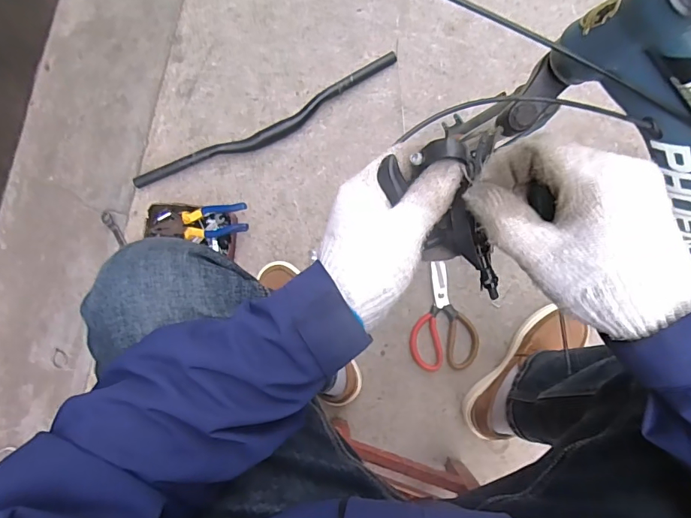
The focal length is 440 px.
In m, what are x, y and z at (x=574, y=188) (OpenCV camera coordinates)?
(0.127, -0.039, 0.245)

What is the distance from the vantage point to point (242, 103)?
85.6 centimetres

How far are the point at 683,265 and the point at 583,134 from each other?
0.685 metres

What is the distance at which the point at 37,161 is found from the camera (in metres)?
0.851

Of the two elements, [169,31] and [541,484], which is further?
[169,31]

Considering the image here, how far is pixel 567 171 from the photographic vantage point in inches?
9.74

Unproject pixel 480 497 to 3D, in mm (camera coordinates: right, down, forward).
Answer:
(136, 240, 444)

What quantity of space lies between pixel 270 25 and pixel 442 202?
727 millimetres

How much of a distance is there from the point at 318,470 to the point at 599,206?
316 millimetres

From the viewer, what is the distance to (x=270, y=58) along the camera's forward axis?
0.855 m

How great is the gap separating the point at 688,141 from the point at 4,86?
1.029 meters

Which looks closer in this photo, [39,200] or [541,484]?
[541,484]

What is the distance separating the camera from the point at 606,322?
25.1 centimetres

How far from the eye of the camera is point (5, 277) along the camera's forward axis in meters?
0.831

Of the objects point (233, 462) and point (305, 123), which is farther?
point (305, 123)

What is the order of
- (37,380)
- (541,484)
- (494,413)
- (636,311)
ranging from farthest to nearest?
(37,380)
(494,413)
(541,484)
(636,311)

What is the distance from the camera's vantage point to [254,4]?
867 millimetres

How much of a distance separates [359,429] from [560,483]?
0.440 m

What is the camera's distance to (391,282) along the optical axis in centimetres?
28.9

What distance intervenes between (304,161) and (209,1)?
1.218ft

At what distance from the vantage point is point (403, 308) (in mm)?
813

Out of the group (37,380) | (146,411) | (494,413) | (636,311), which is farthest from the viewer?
(37,380)

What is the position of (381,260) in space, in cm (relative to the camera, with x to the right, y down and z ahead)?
(2.3, 0.1, 28.9)
